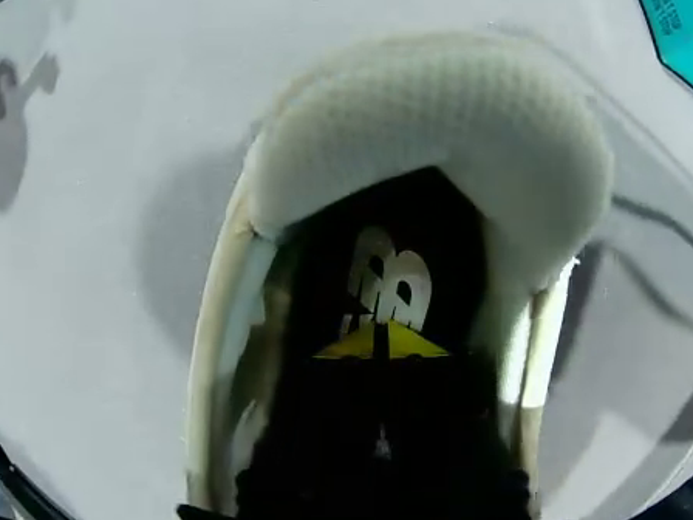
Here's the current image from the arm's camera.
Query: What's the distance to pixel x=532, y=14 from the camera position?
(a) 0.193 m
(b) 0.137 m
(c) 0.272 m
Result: (b) 0.137 m
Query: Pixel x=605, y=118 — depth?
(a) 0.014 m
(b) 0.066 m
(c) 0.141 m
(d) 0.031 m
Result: (c) 0.141 m
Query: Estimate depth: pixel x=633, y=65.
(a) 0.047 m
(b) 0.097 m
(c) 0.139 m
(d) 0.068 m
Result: (c) 0.139 m
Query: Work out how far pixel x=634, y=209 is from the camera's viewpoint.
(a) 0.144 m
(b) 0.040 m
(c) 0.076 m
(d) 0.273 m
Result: (a) 0.144 m
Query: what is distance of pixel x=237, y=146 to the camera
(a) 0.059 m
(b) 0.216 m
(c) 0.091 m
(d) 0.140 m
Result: (d) 0.140 m
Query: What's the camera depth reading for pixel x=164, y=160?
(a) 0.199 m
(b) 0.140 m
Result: (b) 0.140 m
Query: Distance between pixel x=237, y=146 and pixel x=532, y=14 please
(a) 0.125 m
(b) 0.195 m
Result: (b) 0.195 m
